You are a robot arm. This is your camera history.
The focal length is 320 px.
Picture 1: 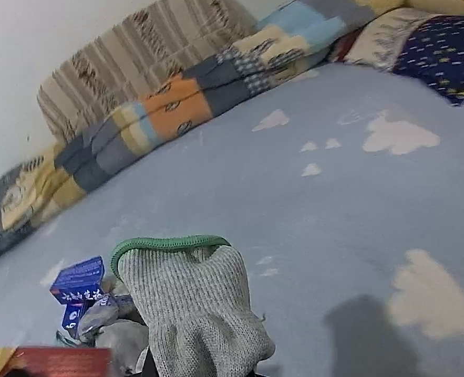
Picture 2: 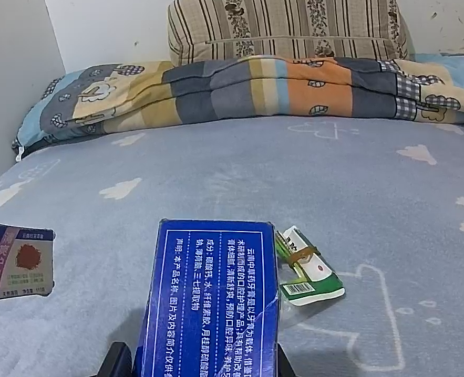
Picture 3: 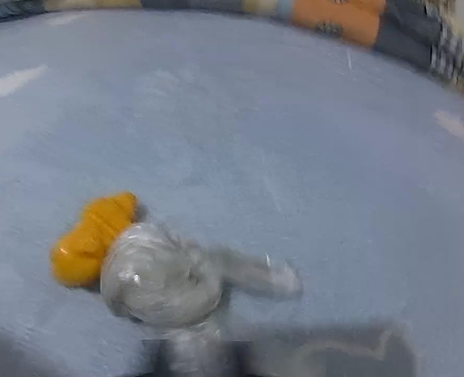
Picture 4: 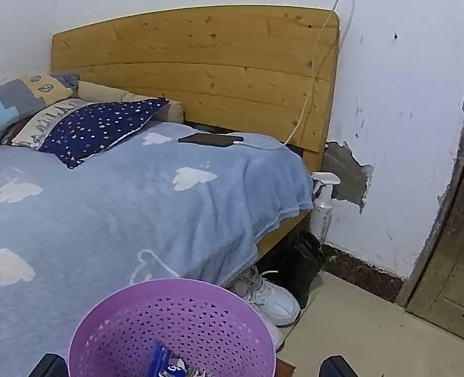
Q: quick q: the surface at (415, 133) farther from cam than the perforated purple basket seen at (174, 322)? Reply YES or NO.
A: YES
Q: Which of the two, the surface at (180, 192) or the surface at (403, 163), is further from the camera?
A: the surface at (403, 163)
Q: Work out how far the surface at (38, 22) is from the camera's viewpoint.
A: ~1225mm
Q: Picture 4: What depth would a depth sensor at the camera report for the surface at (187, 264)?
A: ~463mm
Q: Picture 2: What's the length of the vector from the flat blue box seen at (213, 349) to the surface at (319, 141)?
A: ~614mm
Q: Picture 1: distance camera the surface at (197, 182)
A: ~614mm
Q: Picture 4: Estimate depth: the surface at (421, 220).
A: ~779mm
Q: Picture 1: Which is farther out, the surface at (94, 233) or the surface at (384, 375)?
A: the surface at (94, 233)
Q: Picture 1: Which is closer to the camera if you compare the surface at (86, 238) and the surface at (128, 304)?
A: the surface at (128, 304)
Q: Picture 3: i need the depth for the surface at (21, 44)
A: ~411mm
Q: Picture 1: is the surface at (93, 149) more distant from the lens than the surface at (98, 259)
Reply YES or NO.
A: YES
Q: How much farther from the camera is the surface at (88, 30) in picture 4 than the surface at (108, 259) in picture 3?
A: 1044mm
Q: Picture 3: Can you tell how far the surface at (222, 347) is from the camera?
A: ~122mm
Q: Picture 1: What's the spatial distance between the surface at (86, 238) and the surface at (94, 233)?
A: ~25mm
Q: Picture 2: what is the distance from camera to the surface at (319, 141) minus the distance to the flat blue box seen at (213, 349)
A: ~566mm
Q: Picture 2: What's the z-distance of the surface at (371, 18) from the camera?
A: ~842mm
